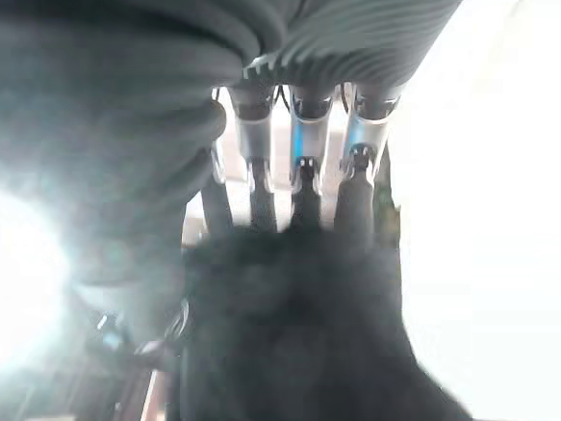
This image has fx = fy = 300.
Q: camera to the point at (416, 372) distance pls
A: about 0.064m
Q: How far is the point at (312, 352) to the point at (439, 182)?
A: about 1.115m
Q: Can you tell me which is farther away, the point at (268, 240) or the point at (312, 352)?
A: the point at (268, 240)
